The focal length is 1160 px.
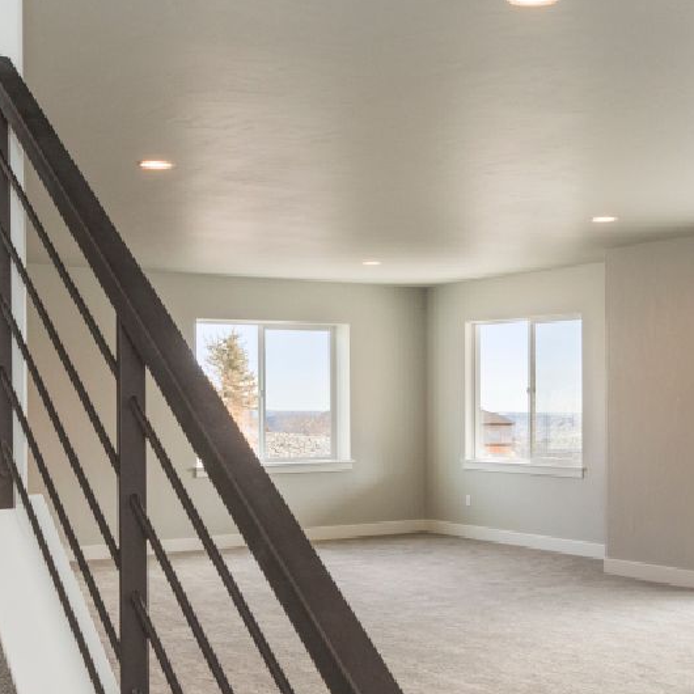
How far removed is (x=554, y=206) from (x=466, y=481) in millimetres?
4829

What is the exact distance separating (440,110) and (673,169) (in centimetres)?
165

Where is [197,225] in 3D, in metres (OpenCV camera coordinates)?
(-0.97, -0.78, 7.82)

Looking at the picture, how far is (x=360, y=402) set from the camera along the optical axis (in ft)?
37.2

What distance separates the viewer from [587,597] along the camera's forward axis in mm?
7768

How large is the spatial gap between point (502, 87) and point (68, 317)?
618cm

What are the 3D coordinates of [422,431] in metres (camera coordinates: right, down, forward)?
(0.77, 0.87, 11.70)

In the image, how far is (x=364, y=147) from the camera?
5.39m

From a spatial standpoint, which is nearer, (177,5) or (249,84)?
(177,5)

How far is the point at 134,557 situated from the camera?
1.51 m

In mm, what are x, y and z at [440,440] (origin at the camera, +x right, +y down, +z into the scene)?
(946, 946, 11532)

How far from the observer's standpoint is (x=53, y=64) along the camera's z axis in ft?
14.1

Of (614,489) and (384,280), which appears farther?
(384,280)

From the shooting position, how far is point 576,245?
861 centimetres

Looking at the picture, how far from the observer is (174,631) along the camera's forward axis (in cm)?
662

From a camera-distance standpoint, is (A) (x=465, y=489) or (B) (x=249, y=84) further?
(A) (x=465, y=489)

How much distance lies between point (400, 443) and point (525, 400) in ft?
5.26

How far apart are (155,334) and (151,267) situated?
8791mm

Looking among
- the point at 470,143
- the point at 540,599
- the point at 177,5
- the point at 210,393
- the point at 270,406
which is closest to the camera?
the point at 210,393

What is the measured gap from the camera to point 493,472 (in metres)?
10.8

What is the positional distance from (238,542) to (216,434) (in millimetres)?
9210

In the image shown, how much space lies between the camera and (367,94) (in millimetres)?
4519

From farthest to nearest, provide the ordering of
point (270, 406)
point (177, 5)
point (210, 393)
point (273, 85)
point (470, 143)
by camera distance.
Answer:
point (270, 406) > point (470, 143) > point (273, 85) > point (177, 5) > point (210, 393)
